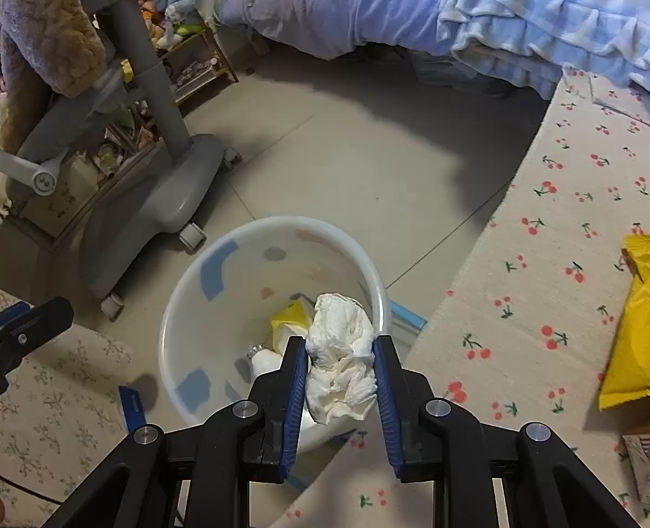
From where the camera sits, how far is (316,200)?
0.729 meters

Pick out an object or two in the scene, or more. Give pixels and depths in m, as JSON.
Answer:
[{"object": "bin", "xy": [187, 303], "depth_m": 0.274}]

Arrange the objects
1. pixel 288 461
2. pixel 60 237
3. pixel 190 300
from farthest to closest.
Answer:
pixel 60 237
pixel 190 300
pixel 288 461

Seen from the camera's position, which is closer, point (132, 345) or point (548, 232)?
point (548, 232)

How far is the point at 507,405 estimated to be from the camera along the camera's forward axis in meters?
0.142

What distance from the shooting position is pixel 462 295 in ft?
0.599

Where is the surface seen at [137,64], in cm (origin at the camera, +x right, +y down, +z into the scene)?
(-47.3, -49.1, 62.2)

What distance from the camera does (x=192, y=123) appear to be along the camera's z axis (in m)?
1.284

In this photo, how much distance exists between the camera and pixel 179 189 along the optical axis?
30.82 inches

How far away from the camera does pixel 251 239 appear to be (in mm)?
286

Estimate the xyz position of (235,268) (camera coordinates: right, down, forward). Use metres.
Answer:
(-0.084, 0.004, 0.304)

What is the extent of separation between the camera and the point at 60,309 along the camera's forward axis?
135 millimetres

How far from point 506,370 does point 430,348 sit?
0.045 meters

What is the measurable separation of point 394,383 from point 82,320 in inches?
43.78

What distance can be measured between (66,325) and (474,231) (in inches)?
23.08

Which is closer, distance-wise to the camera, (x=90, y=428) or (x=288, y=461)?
(x=288, y=461)

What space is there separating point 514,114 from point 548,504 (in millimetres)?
856

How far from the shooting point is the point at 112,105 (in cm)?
60.4
